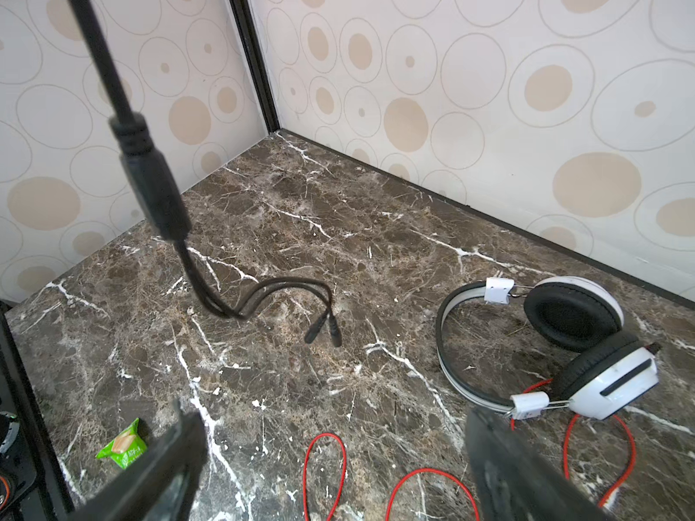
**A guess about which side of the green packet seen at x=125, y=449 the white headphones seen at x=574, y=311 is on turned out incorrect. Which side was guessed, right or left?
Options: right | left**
left

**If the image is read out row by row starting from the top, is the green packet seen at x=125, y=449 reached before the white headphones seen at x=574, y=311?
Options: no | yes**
no

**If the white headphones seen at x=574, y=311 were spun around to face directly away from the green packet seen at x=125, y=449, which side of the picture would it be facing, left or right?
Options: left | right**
right

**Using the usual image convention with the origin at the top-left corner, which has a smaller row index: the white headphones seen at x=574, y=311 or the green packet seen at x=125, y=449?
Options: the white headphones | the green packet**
the white headphones

